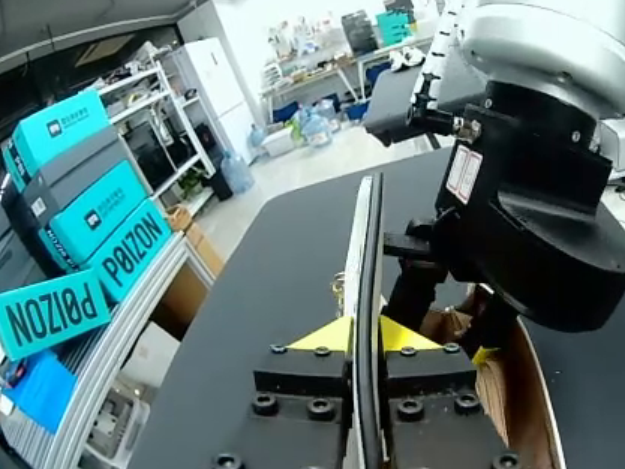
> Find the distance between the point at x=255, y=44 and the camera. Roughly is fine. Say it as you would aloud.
Four hundred seventy-two centimetres
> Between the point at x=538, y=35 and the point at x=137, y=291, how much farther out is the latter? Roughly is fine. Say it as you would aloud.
Seventy-four centimetres
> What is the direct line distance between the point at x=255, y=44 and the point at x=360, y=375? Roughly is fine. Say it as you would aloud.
Five hundred seventy-seven centimetres
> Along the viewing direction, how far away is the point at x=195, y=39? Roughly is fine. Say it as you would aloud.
Four hundred thirty-one centimetres
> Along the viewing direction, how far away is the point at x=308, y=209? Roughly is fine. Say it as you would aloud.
Seventy-two centimetres
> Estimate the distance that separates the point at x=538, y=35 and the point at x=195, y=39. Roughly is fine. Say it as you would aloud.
Five hundred sixty-five centimetres
